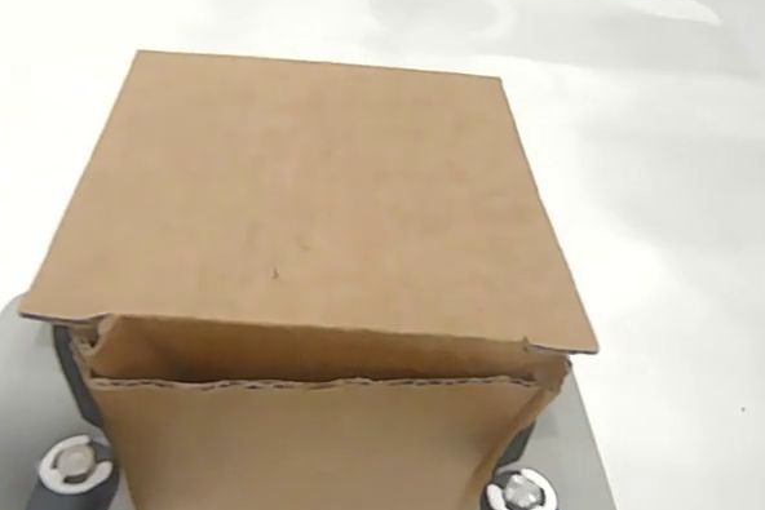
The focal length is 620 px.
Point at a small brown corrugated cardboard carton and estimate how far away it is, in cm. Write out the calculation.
Position in the image: (312, 288)
Endpoints: (29, 292), (589, 325)
Apparent size = √((589 − 29)² + (325 − 292)²) = 561 px
Physical size ≈ 8.0 cm
Distance = focal length × physical size / apparent size = 620 × 8.0 / 561 = 8.8 cm
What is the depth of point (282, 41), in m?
0.44
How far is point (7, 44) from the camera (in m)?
0.44
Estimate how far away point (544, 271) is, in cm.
9.6
